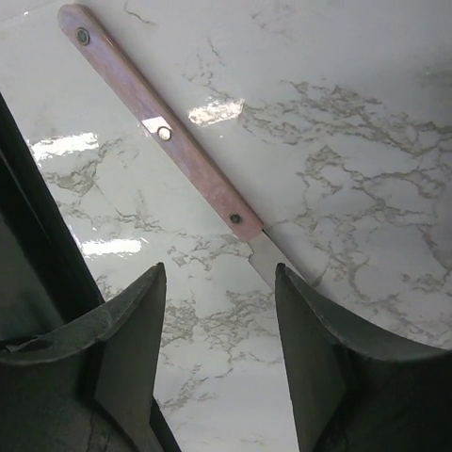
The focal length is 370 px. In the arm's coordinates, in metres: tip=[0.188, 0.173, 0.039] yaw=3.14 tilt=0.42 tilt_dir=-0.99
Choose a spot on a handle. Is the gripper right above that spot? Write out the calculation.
Handle: at (78, 23)
Going straight down, the gripper lands at: (235, 239)
Gap right in the image ≈ -0.061 m
Gap up in the image ≈ 0.091 m
Image right, in the arm's axes = (cos(yaw), sin(yaw)) = (cos(3.14), sin(3.14)) = (-1.000, 0.002)
Image up, in the arm's axes = (-sin(yaw), cos(yaw)) = (-0.002, -1.000)
Move = gap right × image right + gap up × image up = -0.061 × (-1.000, 0.002) + 0.091 × (-0.002, -1.000) = (0.061, -0.091) m
New position = tip + move = (0.188, 0.173) + (0.061, -0.091) = (0.249, 0.082) m
Length of the move = √(0.061² + (-0.091)²) = 0.110 m
Lined up (within 0.02 m)? 0.110 ≥ 0.02, so no
